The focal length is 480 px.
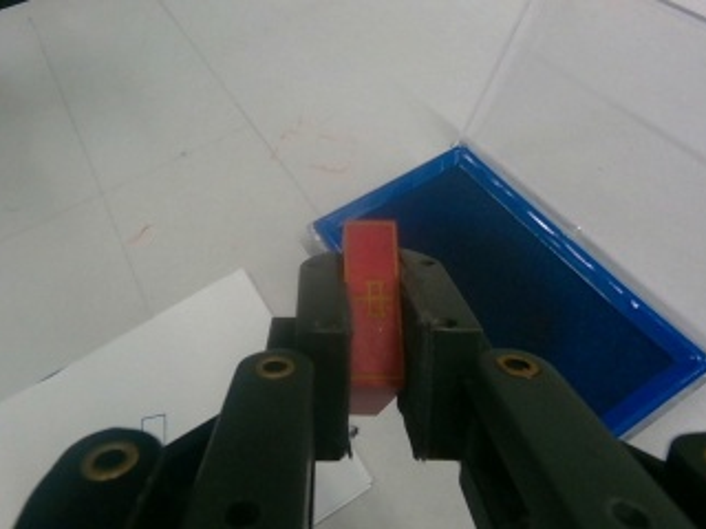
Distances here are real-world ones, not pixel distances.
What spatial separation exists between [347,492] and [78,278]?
0.160 meters

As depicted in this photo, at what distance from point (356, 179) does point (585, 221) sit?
0.109 meters

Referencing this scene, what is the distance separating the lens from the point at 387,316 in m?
0.093

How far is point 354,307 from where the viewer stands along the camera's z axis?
9.4 cm

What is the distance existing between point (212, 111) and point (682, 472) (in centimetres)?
28.0

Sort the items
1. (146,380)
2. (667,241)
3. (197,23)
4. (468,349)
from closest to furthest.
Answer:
(468,349), (146,380), (667,241), (197,23)

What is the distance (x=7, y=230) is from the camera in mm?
242

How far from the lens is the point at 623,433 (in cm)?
15.9

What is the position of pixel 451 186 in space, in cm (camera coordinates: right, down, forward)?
(4.4, -3.5, 21.9)

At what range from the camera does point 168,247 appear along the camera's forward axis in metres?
0.230

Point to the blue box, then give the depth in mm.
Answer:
(530, 298), 186 mm

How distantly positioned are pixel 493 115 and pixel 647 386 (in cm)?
15.8

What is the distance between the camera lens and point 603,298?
7.28 inches

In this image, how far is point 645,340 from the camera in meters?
0.175

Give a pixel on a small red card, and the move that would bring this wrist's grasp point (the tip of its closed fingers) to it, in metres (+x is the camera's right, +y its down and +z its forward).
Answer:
[371, 298], offset (0.002, -0.002, -0.018)

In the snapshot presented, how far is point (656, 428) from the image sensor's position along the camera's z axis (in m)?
0.173

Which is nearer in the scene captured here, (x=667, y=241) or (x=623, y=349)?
(x=623, y=349)

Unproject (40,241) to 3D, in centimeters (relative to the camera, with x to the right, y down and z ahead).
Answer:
(-16.2, -1.2, 23.7)

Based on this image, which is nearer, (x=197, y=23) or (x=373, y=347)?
(x=373, y=347)
